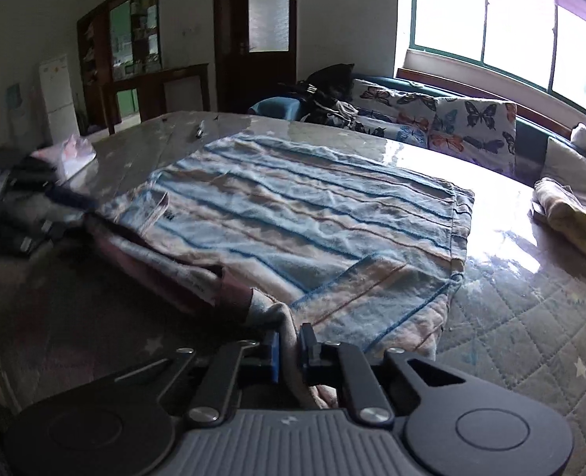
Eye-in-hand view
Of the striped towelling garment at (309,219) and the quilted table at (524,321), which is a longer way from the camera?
striped towelling garment

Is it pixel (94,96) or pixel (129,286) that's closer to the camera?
pixel (129,286)

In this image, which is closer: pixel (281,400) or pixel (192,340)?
pixel (281,400)

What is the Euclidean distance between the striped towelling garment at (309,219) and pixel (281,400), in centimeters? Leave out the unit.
20.4

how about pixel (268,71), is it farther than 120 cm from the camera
Yes.

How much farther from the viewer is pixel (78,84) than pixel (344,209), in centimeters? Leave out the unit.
302.2

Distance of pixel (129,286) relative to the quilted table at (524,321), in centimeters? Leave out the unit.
35.5

